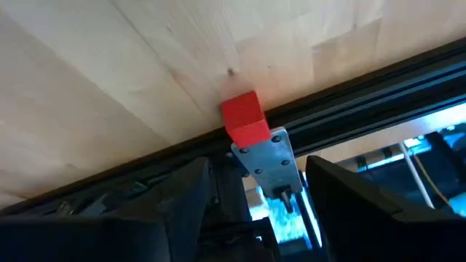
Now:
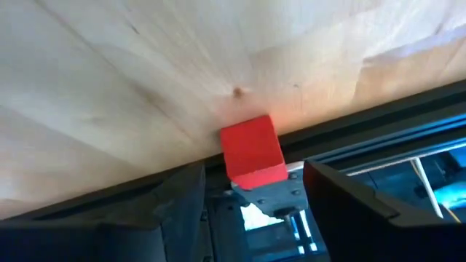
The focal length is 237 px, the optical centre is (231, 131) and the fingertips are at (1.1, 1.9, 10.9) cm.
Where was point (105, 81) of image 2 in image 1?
[149, 63]
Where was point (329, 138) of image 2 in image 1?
[301, 110]
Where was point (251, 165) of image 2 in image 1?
[242, 124]
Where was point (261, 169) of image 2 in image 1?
[249, 125]
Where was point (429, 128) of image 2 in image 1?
[377, 98]
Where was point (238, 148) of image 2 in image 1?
[233, 116]
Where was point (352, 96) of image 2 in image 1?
[312, 76]
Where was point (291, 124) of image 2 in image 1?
[272, 100]
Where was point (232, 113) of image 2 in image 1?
[228, 89]
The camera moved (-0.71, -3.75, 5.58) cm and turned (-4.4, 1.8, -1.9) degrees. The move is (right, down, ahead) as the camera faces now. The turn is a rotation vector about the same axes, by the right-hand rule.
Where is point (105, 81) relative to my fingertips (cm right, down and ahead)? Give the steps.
Match in image 1: (149, 63)
Lens distortion: small
Corrected for the turn = (149, 63) rotated by (4.4, -1.8, 1.9) degrees = (141, 39)
Parallax in y = 39 - 81 = -42 px
Pixels from centre = 39 - 131 = -92 px
Depth = (focal length * move down - pixels from centre * move ahead) / parallax = (237 * (-3.75) - (-92) * 5.58) / (-42) = (-888.75 - (-513.36)) / (-42) = -375.39 / (-42) = 8.9 cm
Right of the camera = (x - centre x) * depth / focal length = (105 - 231) * 8.9 / 237 = -4.7 cm
Down from the camera = (y - centre y) * depth / focal length = (81 - 131) * 8.9 / 237 = -1.9 cm
From the fingertips = (right, down, depth) - fingertips = (-4.7, -1.9, 8.9) - (1.1, 1.9, 10.9) = (-5.8, -3.8, -2.0) cm
Between the fingers? no
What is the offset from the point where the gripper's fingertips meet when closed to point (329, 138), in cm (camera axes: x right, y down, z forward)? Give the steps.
Match in image 1: (301, 110)
Lens distortion: small
Corrected for the turn = (301, 110) rotated by (4.4, -1.8, 1.9) degrees = (295, 94)
Parallax in y = 94 - 138 = -44 px
Pixels from centre = 94 - 131 = -37 px
Depth = (focal length * move down - pixels from centre * move ahead) / parallax = (237 * (-3.75) - (-37) * 5.58) / (-44) = (-888.75 - (-206.46)) / (-44) = -682.29 / (-44) = 15.5 cm
Right of the camera = (x - centre x) * depth / focal length = (329 - 231) * 15.5 / 237 = 6.4 cm
Down from the camera = (y - centre y) * depth / focal length = (138 - 131) * 15.5 / 237 = 0.5 cm
From the fingertips = (right, down, depth) - fingertips = (6.4, 0.5, 15.5) - (1.1, 1.9, 10.9) = (5.3, -1.4, 4.6) cm
Between the fingers? no
